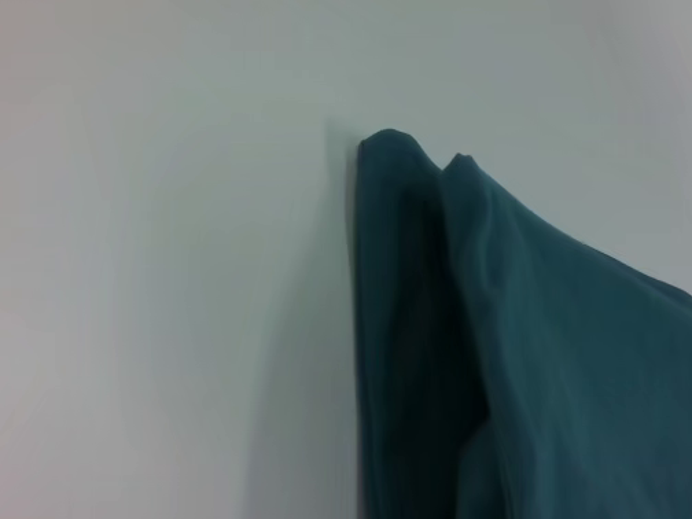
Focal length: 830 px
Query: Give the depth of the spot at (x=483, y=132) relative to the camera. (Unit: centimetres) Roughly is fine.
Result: It's roughly 37 cm from the lens.
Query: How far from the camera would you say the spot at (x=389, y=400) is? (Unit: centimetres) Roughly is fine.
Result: Somewhere near 25 cm.
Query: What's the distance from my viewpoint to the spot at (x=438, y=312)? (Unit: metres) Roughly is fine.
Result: 0.28 m, roughly.
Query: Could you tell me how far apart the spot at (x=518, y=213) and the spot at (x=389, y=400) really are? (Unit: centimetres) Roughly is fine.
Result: Estimated: 13 cm.
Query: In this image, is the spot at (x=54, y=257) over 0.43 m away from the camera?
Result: No.
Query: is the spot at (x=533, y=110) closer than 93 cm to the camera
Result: Yes.
